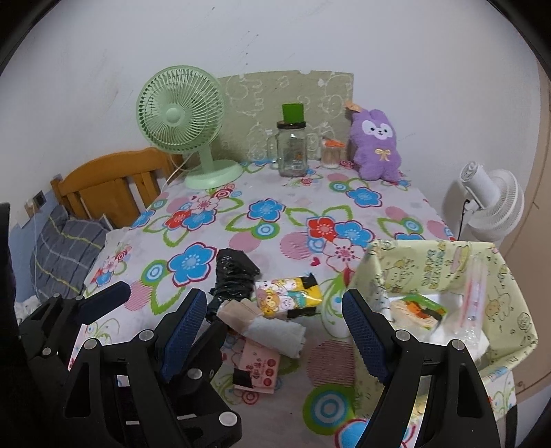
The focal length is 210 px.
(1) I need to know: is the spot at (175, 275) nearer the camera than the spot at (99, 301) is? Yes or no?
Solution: No.
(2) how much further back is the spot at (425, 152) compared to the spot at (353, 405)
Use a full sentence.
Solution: Measured from the camera, the spot at (425, 152) sits behind the spot at (353, 405) by 40.1 cm.
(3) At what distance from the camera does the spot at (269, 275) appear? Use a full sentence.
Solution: The range from the camera to the spot at (269, 275) is 29.1 cm.
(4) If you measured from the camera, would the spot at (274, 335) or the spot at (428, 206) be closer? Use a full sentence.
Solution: Comparing the spot at (274, 335) and the spot at (428, 206), the smaller distance from the camera belongs to the spot at (274, 335).
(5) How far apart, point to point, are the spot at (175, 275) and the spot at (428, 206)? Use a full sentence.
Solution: The vector from the spot at (175, 275) to the spot at (428, 206) has a length of 53.8 cm.
